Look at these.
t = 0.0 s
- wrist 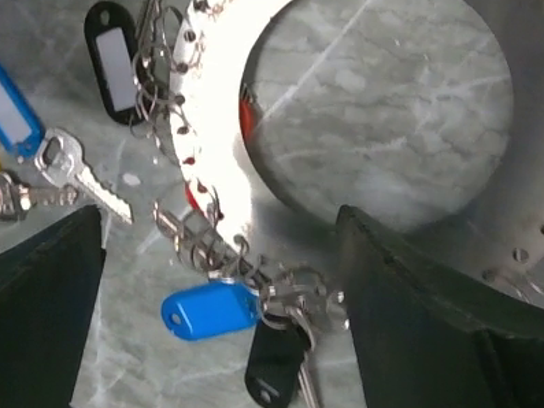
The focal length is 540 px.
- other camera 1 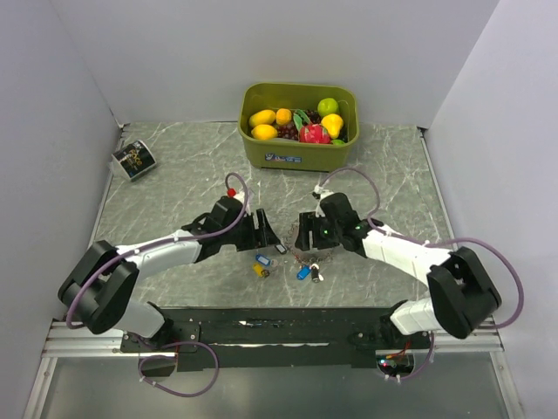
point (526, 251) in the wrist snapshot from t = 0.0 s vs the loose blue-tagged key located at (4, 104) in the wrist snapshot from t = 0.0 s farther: the loose blue-tagged key located at (4, 104) in the wrist snapshot from t = 0.0 s
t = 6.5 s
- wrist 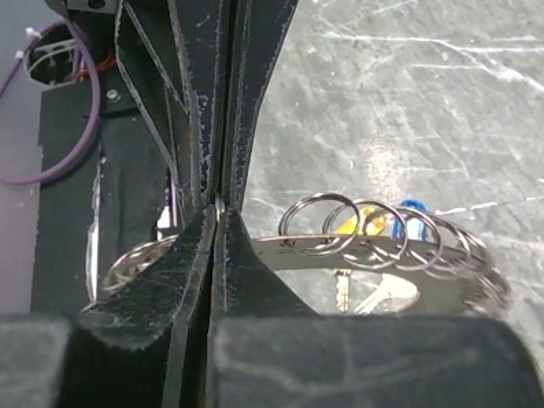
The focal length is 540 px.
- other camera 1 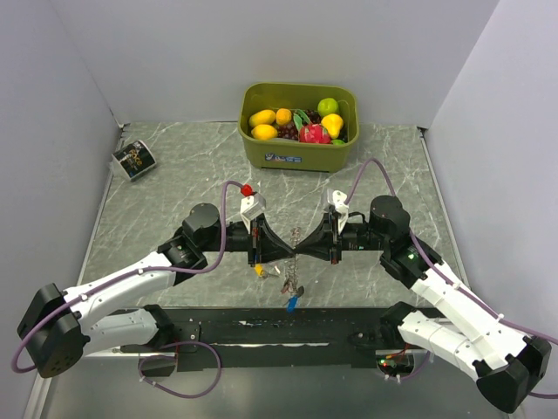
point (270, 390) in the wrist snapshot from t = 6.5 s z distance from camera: 0.03 meters
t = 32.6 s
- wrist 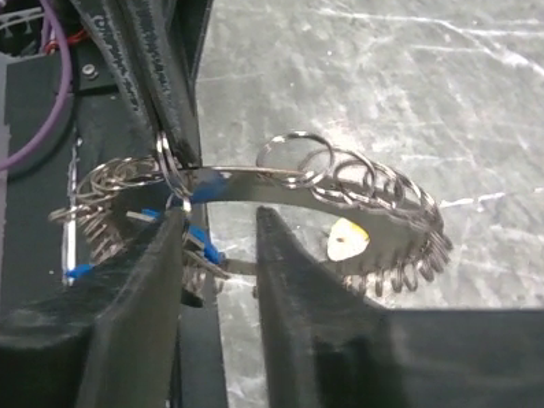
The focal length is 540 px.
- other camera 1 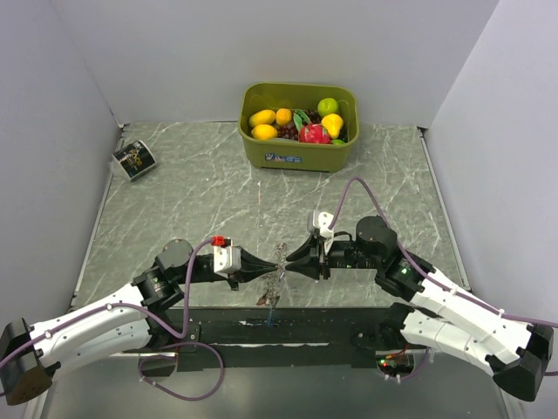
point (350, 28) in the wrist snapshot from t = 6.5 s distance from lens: 0.50 meters
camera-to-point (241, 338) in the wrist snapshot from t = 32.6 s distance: 0.37 meters
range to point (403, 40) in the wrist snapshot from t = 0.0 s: 0.17 meters
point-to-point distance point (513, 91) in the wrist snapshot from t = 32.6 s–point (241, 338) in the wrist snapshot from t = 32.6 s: 0.28 meters
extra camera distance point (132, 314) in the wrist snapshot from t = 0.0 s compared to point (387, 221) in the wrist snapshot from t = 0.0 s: 0.05 meters
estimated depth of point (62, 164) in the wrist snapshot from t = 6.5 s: 0.46 meters
